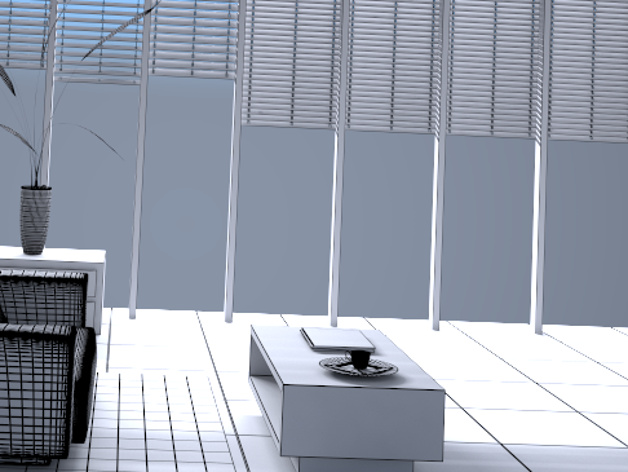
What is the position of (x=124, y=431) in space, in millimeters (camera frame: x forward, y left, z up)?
(5257, 851, -862)

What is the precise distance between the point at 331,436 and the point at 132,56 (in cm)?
388

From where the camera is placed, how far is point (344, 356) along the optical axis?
528cm

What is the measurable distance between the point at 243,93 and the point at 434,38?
143cm

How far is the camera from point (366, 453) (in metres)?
4.77

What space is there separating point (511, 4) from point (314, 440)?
4.46 meters

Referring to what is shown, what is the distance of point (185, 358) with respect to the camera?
6.79 meters

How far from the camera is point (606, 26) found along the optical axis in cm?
831

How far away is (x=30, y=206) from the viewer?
7.29 m

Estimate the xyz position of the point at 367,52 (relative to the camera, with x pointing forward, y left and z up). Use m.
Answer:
(8.06, -0.39, 1.29)

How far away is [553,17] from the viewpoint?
27.0ft

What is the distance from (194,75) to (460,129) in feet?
6.30

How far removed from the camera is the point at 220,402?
588cm

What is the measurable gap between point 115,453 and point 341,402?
99cm

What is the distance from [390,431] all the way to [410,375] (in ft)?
1.00

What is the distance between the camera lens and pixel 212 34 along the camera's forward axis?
785 centimetres

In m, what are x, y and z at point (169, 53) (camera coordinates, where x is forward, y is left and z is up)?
(7.84, 1.00, 1.26)

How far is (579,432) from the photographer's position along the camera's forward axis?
5.86 meters
